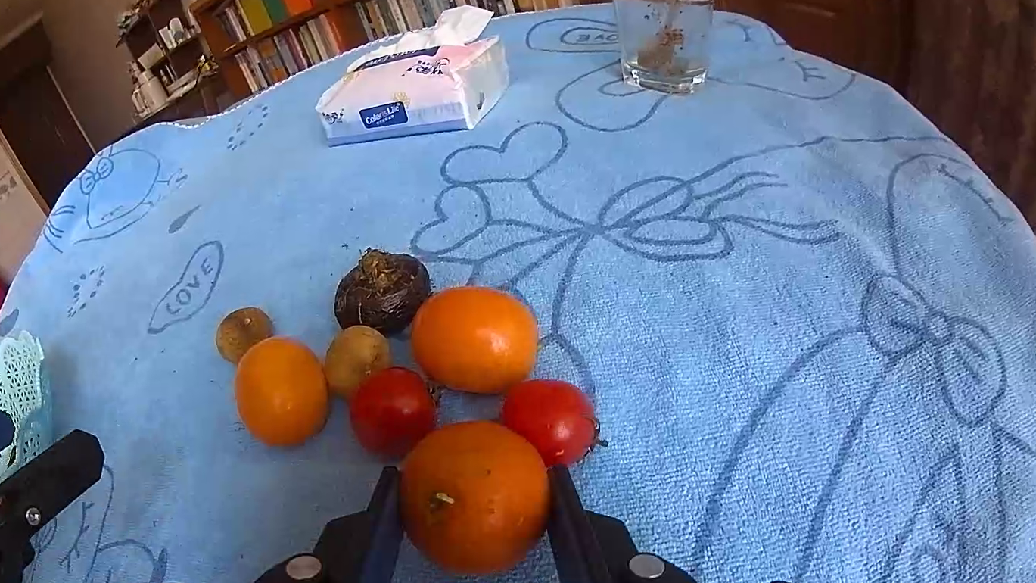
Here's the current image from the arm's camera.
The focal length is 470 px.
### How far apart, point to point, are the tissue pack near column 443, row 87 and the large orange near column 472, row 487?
Around 26 centimetres.

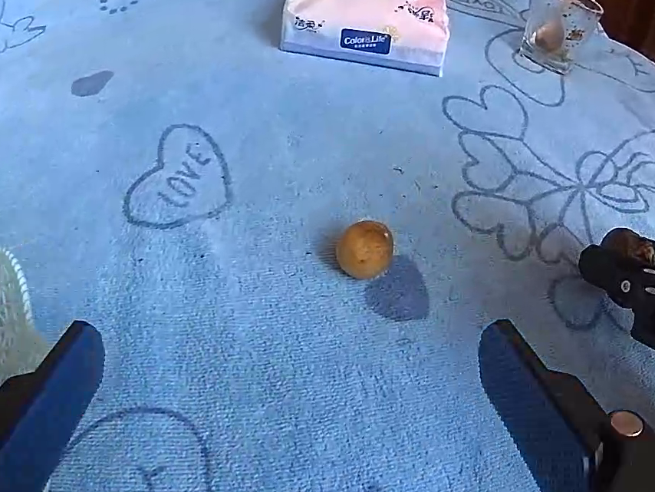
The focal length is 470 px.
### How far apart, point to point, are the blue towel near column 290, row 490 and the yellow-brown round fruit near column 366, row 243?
Around 11 centimetres.

